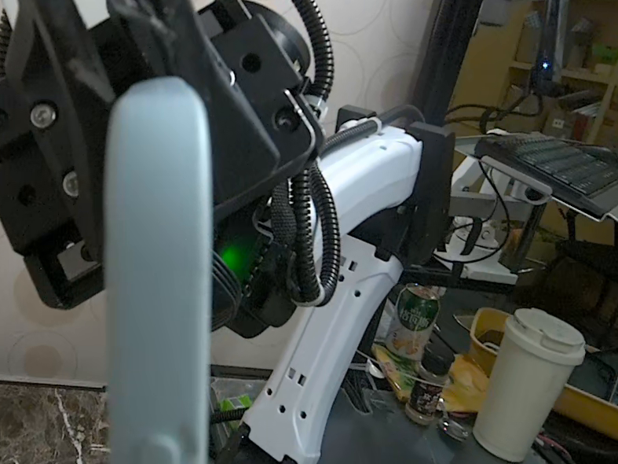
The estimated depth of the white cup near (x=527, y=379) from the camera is 83 cm.
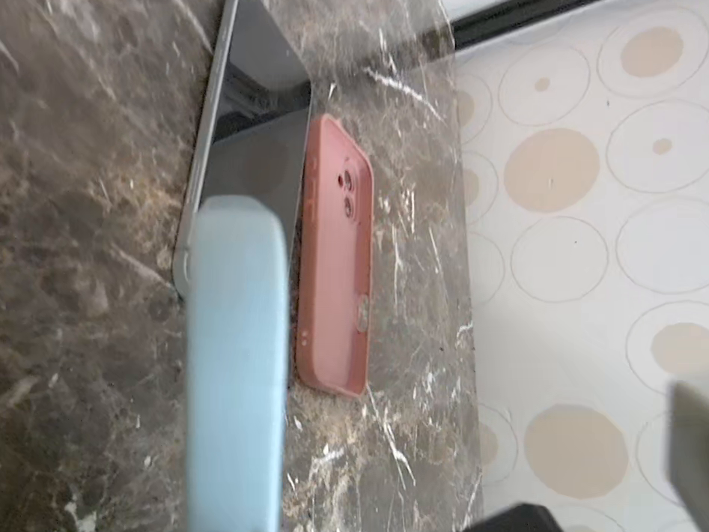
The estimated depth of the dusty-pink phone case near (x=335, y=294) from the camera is 31 cm.
